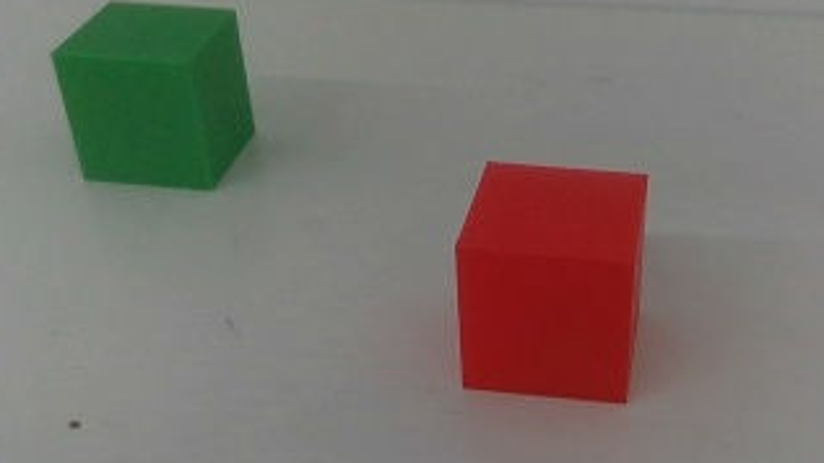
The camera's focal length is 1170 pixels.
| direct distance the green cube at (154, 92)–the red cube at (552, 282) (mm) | 189 |
